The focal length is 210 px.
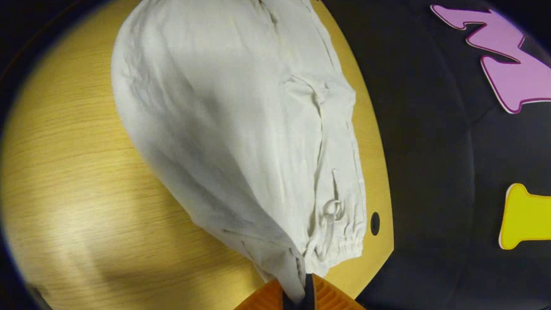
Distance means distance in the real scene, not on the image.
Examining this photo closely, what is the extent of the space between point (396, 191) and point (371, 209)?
6.55 inches

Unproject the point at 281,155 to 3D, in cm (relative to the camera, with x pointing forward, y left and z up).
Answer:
(21.3, -0.6, -0.1)

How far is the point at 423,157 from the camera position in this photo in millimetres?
392

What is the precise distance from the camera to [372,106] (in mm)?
505

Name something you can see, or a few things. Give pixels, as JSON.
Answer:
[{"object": "white trousers", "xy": [232, 114]}]

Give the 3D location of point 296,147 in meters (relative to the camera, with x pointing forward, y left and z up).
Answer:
(0.236, -0.024, 0.010)

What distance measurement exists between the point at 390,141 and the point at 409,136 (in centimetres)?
5.9

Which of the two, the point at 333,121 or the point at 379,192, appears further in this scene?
the point at 379,192

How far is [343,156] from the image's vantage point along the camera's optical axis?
12.21 inches

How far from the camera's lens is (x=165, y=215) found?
0.128m

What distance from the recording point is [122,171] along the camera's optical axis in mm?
116

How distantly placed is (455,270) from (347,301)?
1.735 ft

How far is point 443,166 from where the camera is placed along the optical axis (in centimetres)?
34.5

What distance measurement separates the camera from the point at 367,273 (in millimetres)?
302

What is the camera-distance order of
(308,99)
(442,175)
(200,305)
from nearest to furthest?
(200,305) → (308,99) → (442,175)

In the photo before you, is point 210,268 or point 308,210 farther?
point 308,210

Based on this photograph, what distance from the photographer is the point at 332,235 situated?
0.803 feet

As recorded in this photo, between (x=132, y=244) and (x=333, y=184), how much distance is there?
252 millimetres
